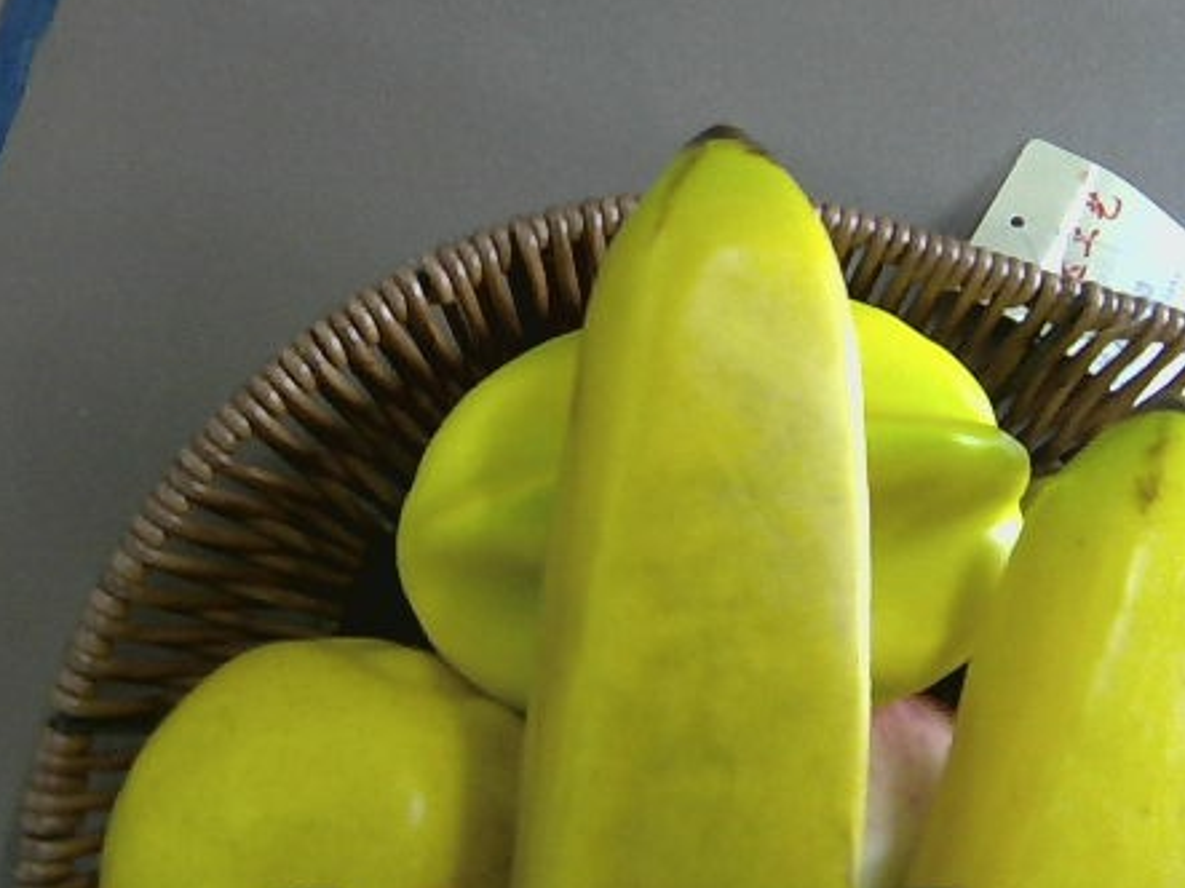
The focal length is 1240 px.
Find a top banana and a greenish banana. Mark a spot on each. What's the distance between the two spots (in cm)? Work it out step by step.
Top banana: at (702, 691), depth ≈ 14.0 cm
Greenish banana: at (1111, 779), depth ≈ 15.5 cm
Gap across the image ≈ 5.6 cm
Depth gap = 15.5 - 14.0 = 1.5 cm
Distance = √(gap across the image² + depth gap²) = √(5.6² + 1.5²) = 5.8 cm
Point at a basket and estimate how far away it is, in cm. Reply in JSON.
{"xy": [263, 538], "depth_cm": 21.7}
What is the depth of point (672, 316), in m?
0.15
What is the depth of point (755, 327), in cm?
15.0
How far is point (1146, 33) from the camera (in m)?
0.27
